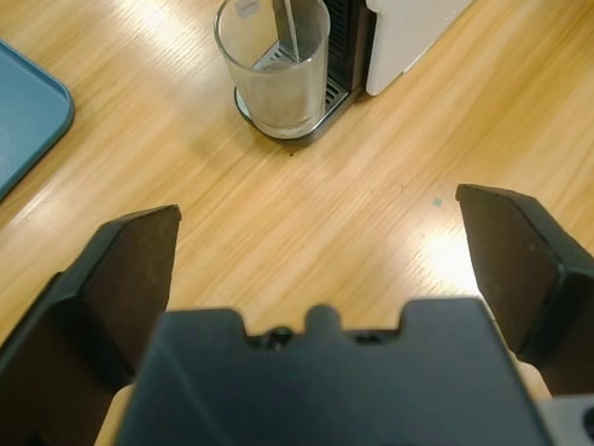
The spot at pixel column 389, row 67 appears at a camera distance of 0.304 m.
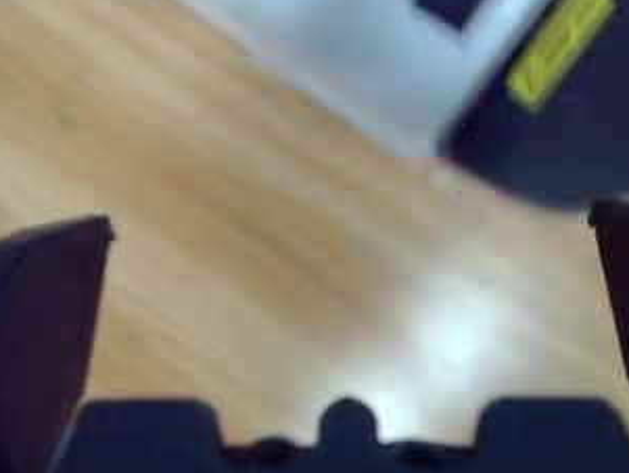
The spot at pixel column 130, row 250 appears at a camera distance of 0.416 m.
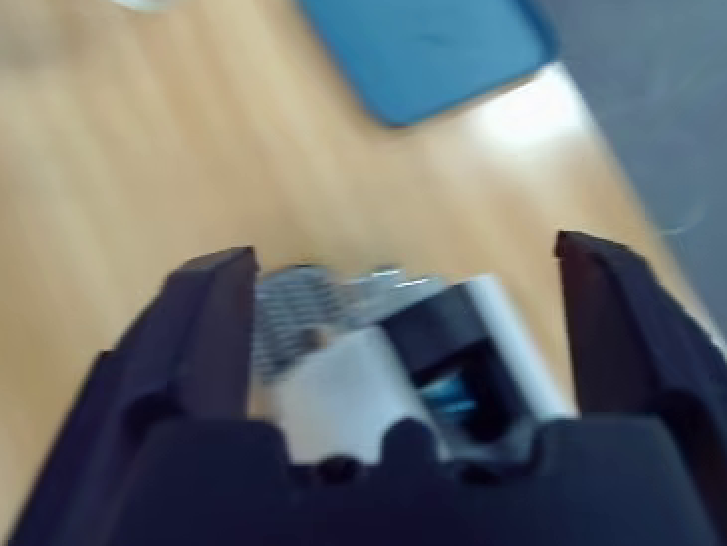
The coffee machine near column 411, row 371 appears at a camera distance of 0.220 m.
